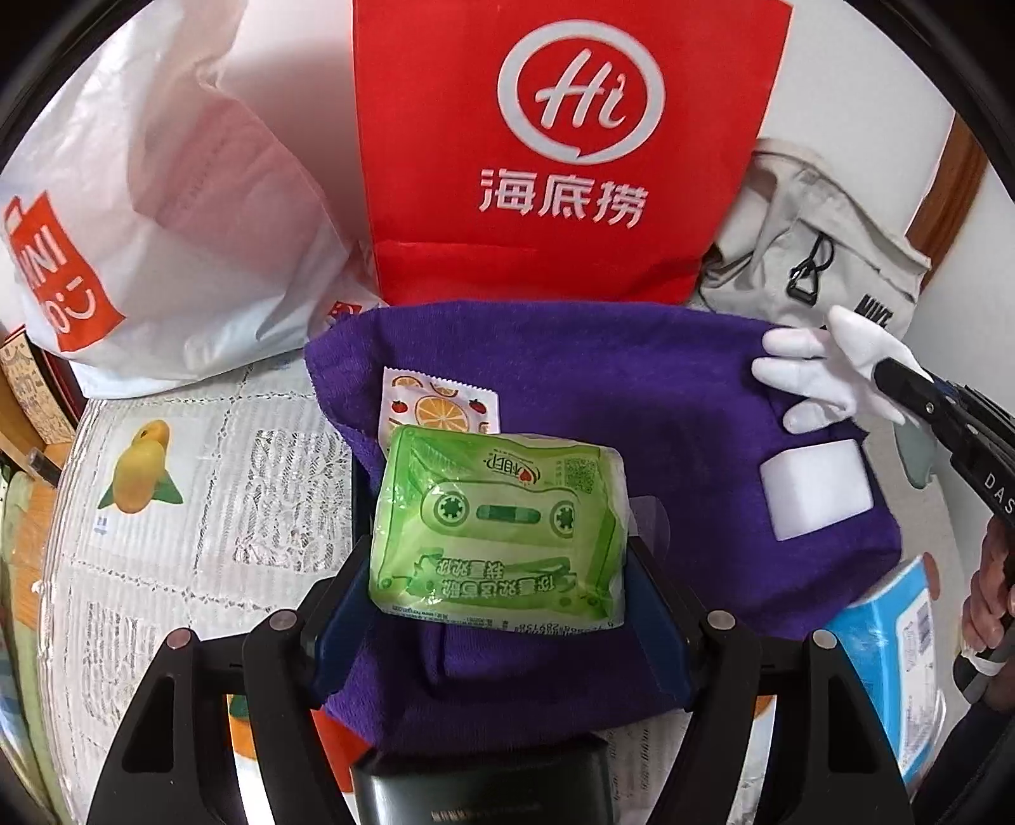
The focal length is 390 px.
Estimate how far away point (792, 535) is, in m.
0.175
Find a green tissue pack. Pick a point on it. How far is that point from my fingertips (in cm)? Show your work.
Where the fingertips would meet: pixel (500, 542), depth ≈ 13.1 cm
Green tissue pack: pixel (491, 531), depth ≈ 9.9 cm
Ahead = object depth - fingertip depth = 9.9 - 13.1 = -3.2 cm
Right of the fingertips ≈ -0.2 cm
Down from the fingertips ≈ -1.1 cm
Distance = √(ahead² + right² + down²) = √((-3.2)² + (-0.2)² + (-1.1)²) = 3.4 cm
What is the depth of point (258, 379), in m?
0.208
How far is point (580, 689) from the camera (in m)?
0.140
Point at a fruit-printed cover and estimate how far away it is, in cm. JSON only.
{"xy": [420, 399], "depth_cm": 18.8}
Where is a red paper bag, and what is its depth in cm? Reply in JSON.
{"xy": [551, 147], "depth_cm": 15.9}
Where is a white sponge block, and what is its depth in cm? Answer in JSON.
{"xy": [819, 485], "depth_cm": 16.8}
